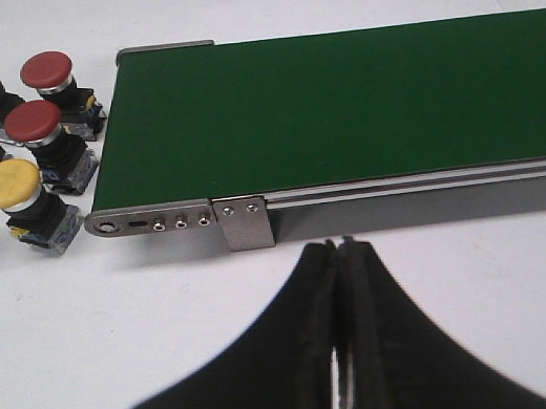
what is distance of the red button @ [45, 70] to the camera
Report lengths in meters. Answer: approximately 0.402 meters
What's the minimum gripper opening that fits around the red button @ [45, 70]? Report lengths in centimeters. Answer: approximately 3.7 centimeters
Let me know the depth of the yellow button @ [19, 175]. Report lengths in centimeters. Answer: approximately 34.3 centimeters
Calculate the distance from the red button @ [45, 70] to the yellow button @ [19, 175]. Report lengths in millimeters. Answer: approximately 100 millimeters
